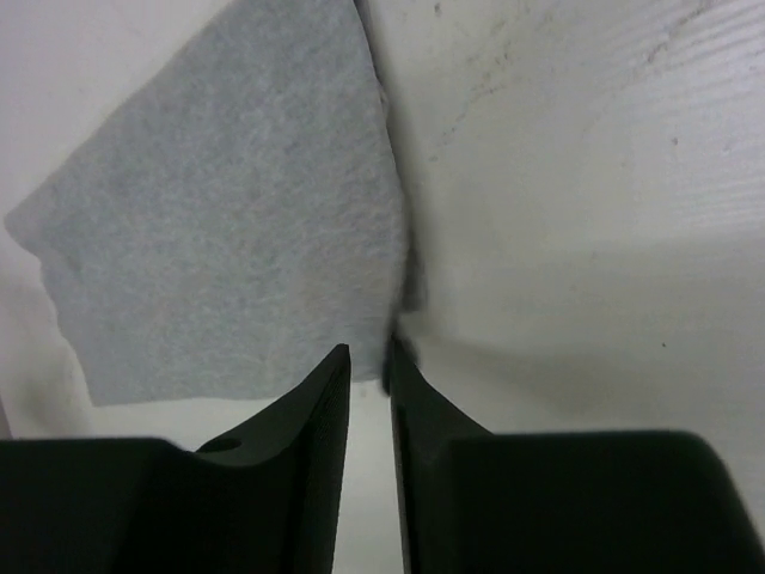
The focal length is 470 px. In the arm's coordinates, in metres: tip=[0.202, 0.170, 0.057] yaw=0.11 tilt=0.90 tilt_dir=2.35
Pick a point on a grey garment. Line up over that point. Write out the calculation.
Grey garment: at (219, 238)
Spot straight below the gripper: (440, 322)
Offset right in the image ≈ -0.120 m
Offset up in the image ≈ 0.027 m
Image right, in the arm's axes = (cos(yaw), sin(yaw)) = (cos(0.11), sin(0.11)) = (0.994, 0.110)
Image up, in the arm's axes = (-sin(yaw), cos(yaw)) = (-0.110, 0.994)
Move = offset right × image right + offset up × image up = -0.120 × (0.994, 0.110) + 0.027 × (-0.110, 0.994) = (-0.122, 0.014) m
Goal = tip + move = (0.202, 0.170) + (-0.122, 0.014) = (0.080, 0.184) m
Length of the move = √((-0.122)² + 0.014²) = 0.123 m
Lined up to begin with (within 0.02 m)? 0.123 ≥ 0.02, so no
